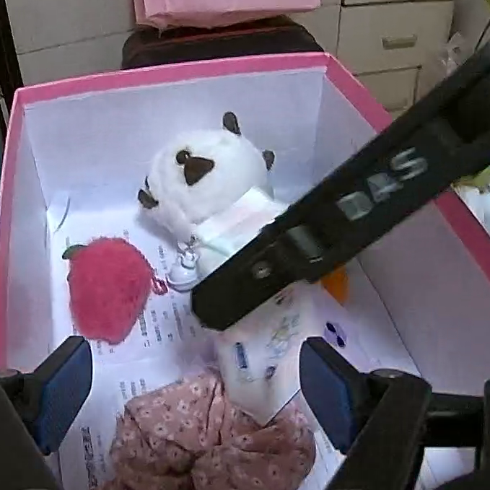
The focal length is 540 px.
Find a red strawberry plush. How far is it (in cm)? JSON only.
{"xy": [109, 286], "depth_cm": 27.9}
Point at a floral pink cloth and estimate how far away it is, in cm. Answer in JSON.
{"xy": [213, 448], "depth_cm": 19.7}
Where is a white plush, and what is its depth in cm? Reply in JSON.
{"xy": [206, 181], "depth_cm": 31.2}
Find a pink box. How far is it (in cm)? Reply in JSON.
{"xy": [170, 76], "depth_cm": 32.3}
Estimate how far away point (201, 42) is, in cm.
89.2
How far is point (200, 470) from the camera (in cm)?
19.1
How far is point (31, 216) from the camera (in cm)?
29.8
